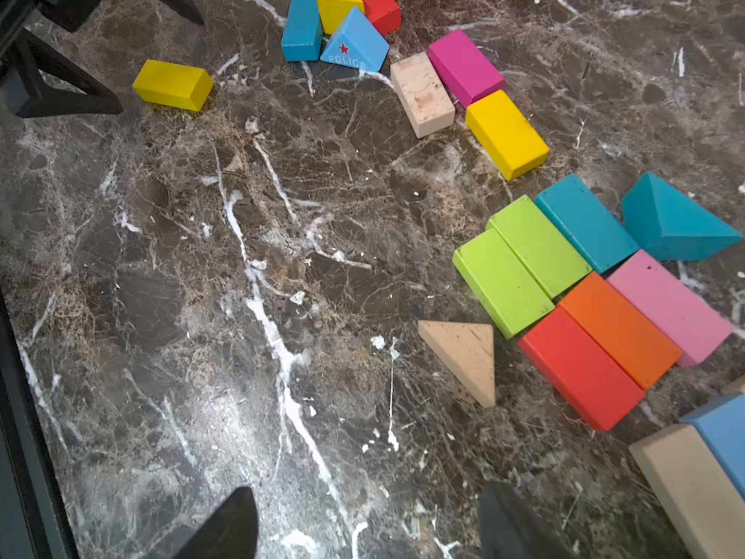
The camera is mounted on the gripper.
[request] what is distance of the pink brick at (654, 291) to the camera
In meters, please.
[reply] 0.197
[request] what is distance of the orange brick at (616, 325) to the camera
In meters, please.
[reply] 0.193
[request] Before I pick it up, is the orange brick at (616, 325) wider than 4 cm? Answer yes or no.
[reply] No
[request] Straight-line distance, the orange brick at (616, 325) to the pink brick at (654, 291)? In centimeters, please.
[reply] 3.0
